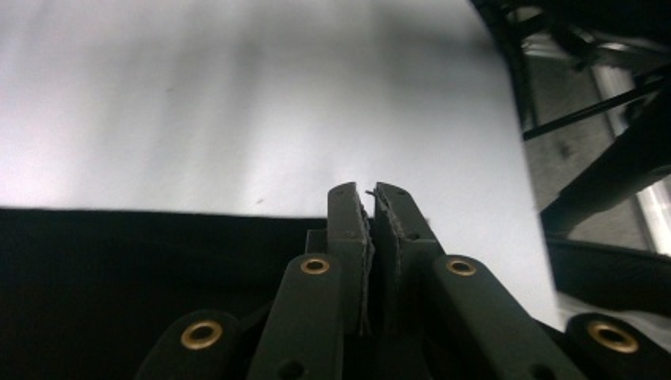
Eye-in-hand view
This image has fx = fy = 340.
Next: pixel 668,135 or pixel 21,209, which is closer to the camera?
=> pixel 21,209
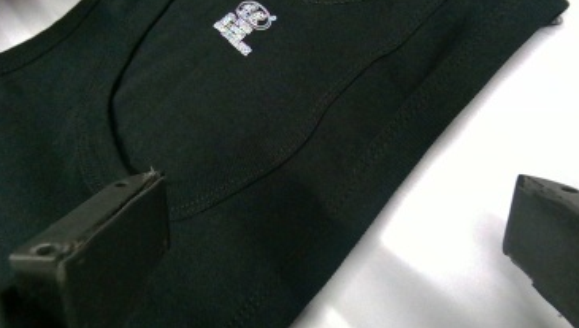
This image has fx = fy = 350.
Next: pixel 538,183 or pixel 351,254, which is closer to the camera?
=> pixel 538,183
